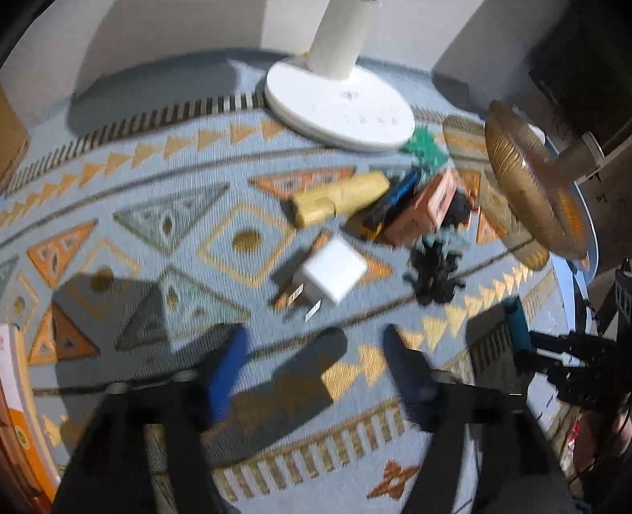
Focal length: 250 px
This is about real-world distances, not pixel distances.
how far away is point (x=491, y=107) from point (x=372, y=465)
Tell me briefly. The distance is about 0.404m.
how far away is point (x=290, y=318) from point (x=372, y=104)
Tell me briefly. The distance is about 0.212m.
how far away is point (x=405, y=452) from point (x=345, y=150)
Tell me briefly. The distance is about 0.239m.
